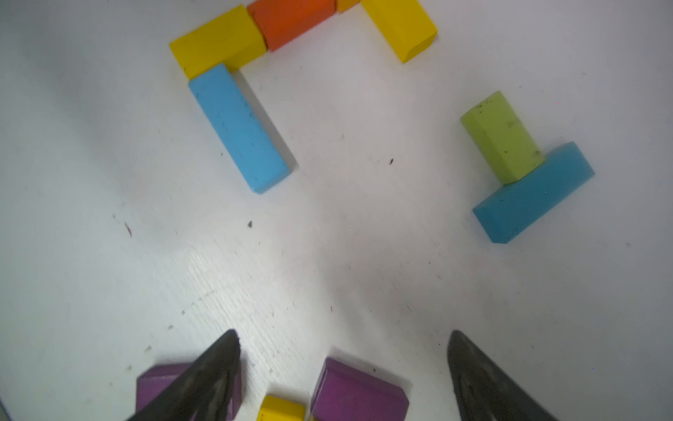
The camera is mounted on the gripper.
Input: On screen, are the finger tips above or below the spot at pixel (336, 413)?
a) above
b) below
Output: a
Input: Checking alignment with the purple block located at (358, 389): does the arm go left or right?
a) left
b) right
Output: b
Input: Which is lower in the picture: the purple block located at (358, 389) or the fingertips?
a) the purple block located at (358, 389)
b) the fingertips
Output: a
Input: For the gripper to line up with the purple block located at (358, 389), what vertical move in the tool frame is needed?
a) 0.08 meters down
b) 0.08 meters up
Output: a
